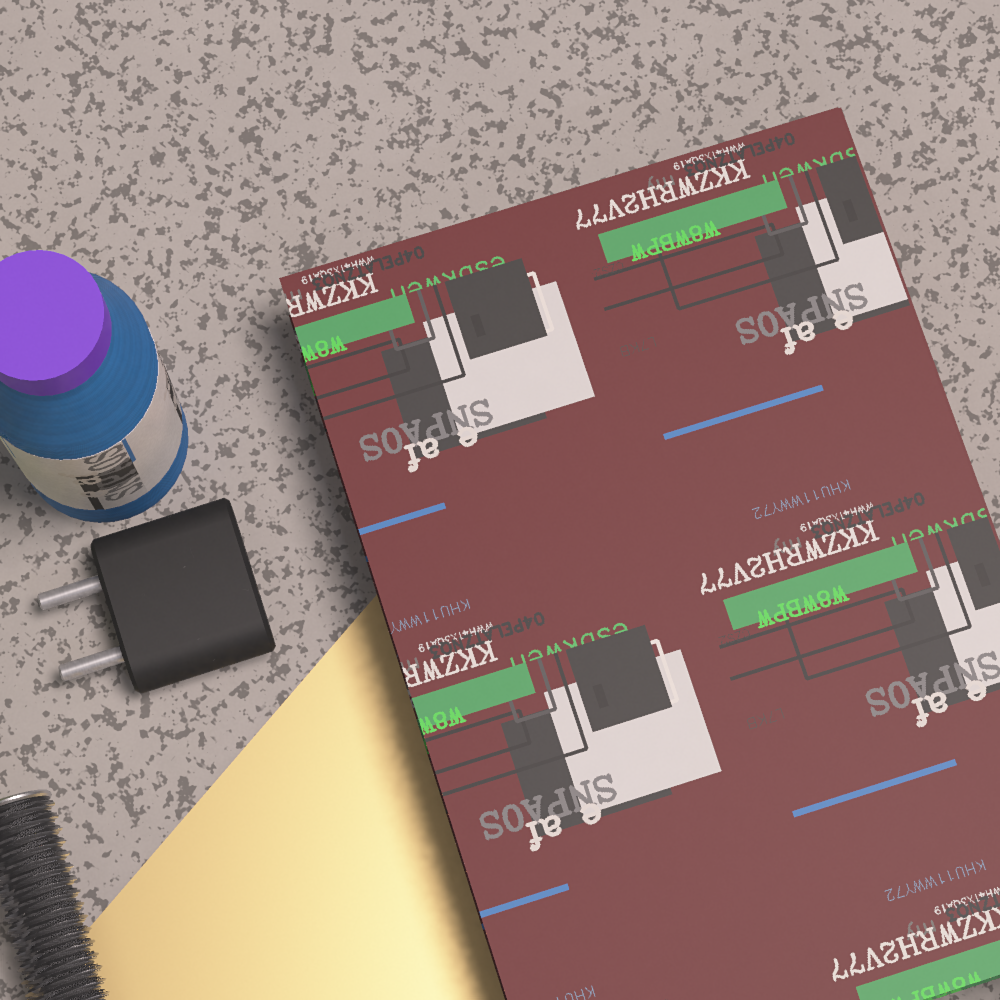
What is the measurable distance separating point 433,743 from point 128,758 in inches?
3.32

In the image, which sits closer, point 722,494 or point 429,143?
point 722,494

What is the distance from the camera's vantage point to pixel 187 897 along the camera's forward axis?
0.753m

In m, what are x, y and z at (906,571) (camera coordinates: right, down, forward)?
(0.099, 0.017, 0.736)

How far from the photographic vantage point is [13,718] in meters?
0.764

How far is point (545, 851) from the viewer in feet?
2.368

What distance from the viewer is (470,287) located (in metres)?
0.753

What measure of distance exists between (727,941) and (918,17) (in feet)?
0.835

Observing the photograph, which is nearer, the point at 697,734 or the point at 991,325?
the point at 697,734

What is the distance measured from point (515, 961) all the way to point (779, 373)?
0.158 metres

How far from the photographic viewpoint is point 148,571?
2.478 feet

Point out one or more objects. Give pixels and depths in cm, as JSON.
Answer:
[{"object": "charger", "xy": [173, 598], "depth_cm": 75.4}]

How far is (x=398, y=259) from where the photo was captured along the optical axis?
2.478ft

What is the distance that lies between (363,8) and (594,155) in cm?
7.4

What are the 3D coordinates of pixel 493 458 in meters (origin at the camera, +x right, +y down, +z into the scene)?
(-0.002, -0.010, 0.743)

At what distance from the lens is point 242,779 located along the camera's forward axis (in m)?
0.759

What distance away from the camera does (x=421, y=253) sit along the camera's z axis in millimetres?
756
